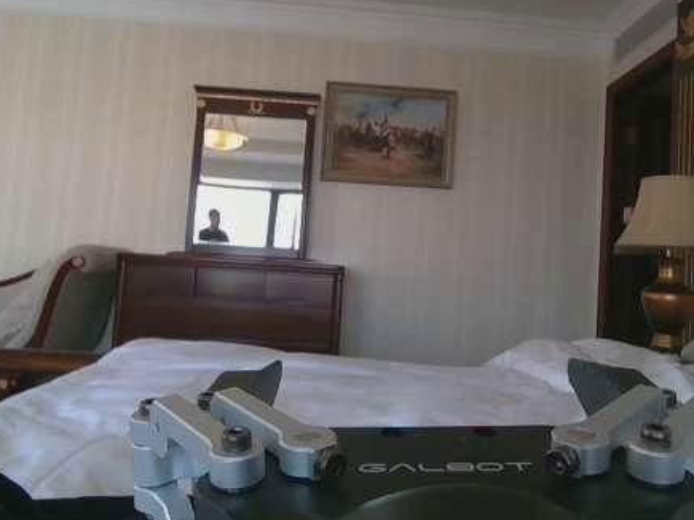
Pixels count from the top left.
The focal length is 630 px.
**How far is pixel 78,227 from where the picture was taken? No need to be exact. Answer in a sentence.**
The range from the camera to pixel 78,227 is 148in.

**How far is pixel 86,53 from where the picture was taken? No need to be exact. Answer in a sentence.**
The range from the camera to pixel 86,53 is 148in.

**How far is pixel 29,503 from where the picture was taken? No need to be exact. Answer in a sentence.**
The range from the camera to pixel 29,503 is 19in.

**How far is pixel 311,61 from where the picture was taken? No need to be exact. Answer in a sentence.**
The range from the camera to pixel 311,61 is 149in.

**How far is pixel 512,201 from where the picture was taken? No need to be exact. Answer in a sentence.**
The range from the camera to pixel 512,201 is 148in.

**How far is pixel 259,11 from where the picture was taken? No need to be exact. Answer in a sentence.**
The range from the camera to pixel 259,11 is 148in.

